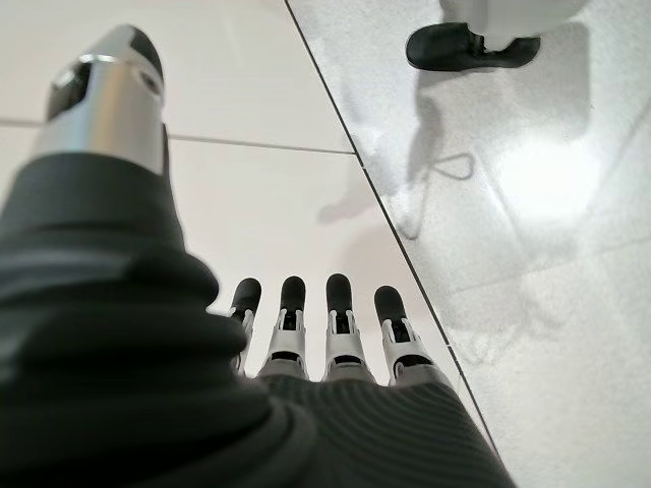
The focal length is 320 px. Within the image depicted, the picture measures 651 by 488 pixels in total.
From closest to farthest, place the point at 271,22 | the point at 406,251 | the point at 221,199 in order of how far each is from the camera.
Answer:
the point at 221,199
the point at 271,22
the point at 406,251

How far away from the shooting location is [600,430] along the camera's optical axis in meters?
0.48

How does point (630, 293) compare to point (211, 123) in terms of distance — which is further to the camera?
point (630, 293)

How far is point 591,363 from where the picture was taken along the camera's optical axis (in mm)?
490

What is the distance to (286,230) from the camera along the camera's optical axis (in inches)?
10.86

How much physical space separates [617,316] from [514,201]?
0.21 m

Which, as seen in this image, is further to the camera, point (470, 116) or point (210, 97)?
point (470, 116)

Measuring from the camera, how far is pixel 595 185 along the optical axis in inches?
18.00

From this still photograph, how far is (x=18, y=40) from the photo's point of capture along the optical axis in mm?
151

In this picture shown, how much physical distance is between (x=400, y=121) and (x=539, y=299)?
363 millimetres

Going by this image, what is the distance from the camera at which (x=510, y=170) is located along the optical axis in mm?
500

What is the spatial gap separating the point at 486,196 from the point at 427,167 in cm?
10.2

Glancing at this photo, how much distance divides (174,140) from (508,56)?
49.4 centimetres

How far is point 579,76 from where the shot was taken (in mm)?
448

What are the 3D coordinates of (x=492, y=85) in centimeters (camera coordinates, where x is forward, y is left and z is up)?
(49.4, -28.6, 21.3)

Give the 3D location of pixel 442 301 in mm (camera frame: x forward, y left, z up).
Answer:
(581, -250, -136)

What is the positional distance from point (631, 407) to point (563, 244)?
243 mm

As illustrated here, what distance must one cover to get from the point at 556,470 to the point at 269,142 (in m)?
0.68

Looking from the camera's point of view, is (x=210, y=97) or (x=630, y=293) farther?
(x=630, y=293)

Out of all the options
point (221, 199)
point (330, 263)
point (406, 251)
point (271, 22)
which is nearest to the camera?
point (221, 199)

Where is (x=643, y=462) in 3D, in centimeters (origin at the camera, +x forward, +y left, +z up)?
(45.1, -47.7, -33.2)

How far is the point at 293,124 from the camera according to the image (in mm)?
367

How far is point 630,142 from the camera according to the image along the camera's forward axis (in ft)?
1.42
